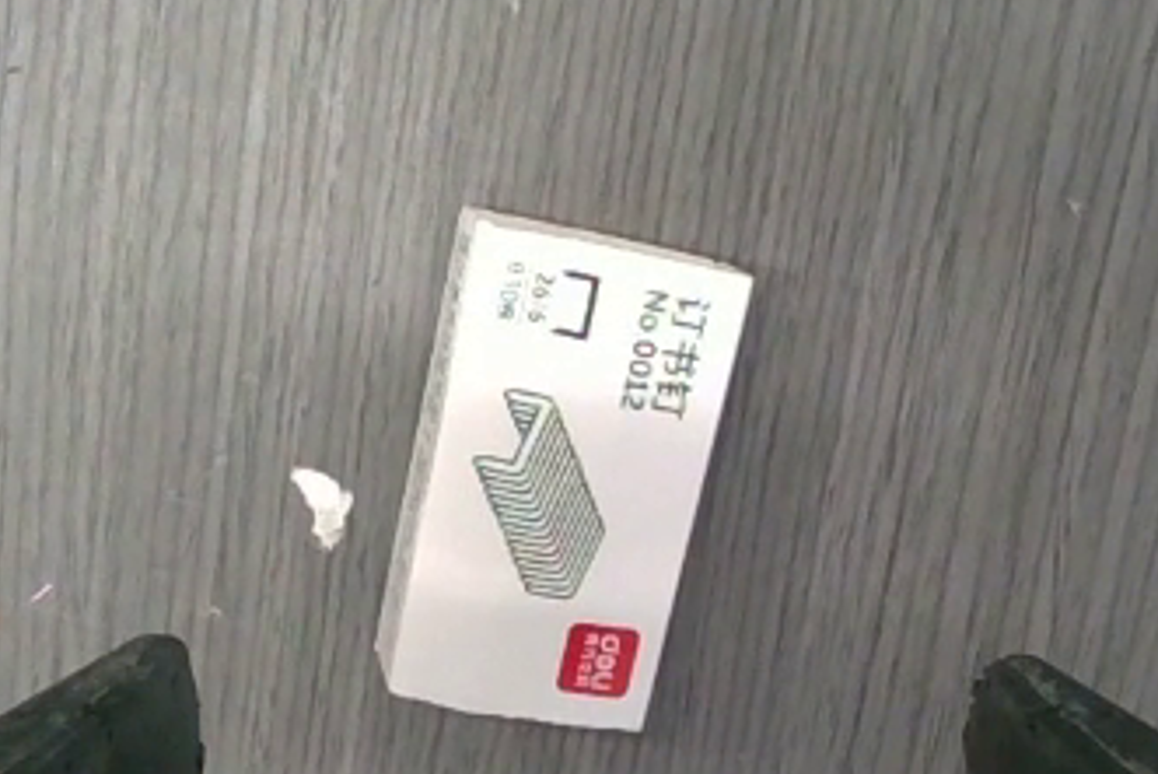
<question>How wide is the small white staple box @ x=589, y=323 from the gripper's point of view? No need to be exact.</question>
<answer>3 cm.</answer>
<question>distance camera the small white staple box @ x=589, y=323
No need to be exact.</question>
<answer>16 cm.</answer>
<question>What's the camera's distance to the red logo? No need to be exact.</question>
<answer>17 cm.</answer>
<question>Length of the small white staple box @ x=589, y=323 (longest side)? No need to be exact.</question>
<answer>5 cm.</answer>
